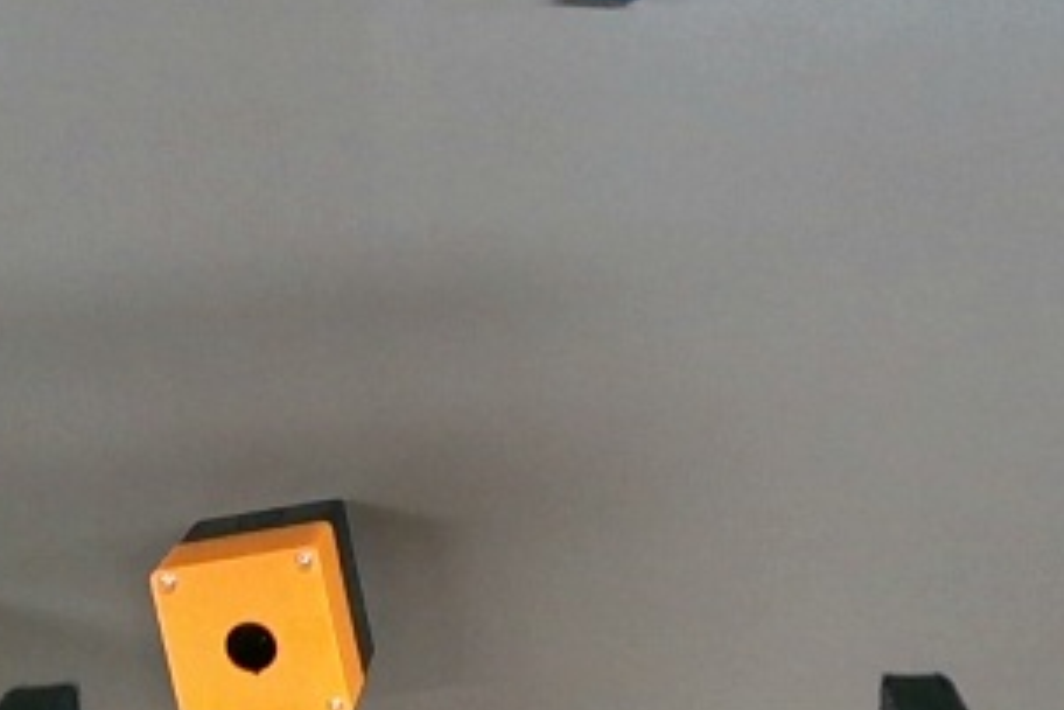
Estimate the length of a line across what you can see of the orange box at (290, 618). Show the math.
Actual span ~ 8.2 cm
Endpoints: (165, 643), (361, 604)
Apparent span = sqrt((361 - 165)**2 + (643 - 604)**2) = 200 px
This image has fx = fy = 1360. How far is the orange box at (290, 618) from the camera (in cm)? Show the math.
Distance = focal length * actual span / apparent span = 1360 * 8.2 / 200 = 55.8 cm
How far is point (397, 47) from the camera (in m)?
0.60
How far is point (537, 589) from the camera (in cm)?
62.3
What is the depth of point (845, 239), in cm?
60.1
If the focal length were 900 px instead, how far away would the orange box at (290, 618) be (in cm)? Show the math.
Distance = focal length * actual span / apparent span = 900 * 8.2 / 200 = 36.9 cm
